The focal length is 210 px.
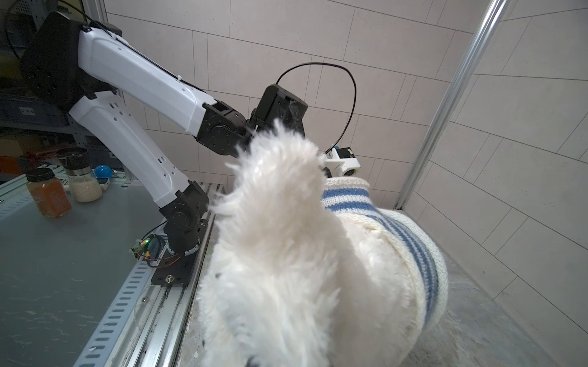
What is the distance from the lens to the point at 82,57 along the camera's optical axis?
28.0 centimetres

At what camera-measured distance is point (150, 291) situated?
1.311 ft

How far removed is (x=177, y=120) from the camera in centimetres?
31.8

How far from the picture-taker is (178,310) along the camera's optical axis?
0.385m

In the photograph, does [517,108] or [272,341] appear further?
[517,108]

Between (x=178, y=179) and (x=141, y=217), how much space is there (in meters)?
0.250

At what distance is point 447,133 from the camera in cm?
70.1

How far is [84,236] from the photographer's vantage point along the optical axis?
482 millimetres

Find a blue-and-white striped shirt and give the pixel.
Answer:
(414, 242)

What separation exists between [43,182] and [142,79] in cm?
40.7

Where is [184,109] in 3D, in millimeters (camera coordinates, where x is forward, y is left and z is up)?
(310, 149, 124)

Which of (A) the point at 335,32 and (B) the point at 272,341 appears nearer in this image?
(B) the point at 272,341

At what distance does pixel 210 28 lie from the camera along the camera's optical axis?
0.561 metres

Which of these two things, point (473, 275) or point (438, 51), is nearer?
point (473, 275)

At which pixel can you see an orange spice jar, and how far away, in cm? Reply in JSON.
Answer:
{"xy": [48, 196], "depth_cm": 48.1}

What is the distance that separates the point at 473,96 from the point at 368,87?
311 millimetres

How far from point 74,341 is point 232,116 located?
1.337ft

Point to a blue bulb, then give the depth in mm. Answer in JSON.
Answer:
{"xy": [103, 172], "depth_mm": 648}

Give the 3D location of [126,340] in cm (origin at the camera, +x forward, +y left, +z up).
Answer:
(33.0, 25.1, -21.3)

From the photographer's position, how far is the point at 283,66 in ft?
2.030
